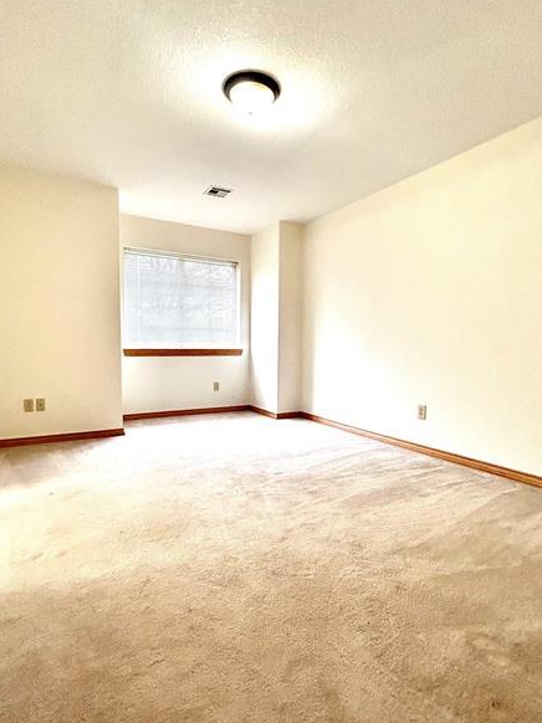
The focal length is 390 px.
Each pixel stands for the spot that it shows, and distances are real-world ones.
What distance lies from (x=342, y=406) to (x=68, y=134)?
3334 mm

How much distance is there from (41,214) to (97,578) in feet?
10.6

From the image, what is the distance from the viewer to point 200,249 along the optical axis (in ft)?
16.2

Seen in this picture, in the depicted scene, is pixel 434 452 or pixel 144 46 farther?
pixel 434 452

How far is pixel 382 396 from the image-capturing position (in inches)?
146

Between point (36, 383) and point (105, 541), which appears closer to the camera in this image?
point (105, 541)

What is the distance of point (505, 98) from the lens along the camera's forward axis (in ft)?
7.62

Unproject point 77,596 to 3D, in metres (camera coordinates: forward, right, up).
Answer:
(1.37, -0.68, -0.83)

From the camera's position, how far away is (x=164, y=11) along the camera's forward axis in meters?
1.74

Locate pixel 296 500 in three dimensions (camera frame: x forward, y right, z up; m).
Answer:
(2.26, 0.15, -0.81)

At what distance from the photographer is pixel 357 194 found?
12.7 feet

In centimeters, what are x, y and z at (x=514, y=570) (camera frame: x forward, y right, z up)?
(156, 98, -85)

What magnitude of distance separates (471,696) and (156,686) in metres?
0.81

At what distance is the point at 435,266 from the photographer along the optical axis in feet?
10.5

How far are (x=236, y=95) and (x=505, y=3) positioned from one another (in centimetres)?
130

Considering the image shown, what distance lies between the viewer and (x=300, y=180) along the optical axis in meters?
3.54

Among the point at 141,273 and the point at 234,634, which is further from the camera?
the point at 141,273

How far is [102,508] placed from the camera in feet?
6.95

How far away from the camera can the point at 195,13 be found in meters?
1.75

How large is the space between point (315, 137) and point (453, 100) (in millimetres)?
885

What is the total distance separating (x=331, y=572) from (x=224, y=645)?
54 cm

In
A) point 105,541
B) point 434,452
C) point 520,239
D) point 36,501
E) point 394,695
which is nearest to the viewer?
point 394,695

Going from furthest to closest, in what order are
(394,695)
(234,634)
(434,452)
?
(434,452), (234,634), (394,695)
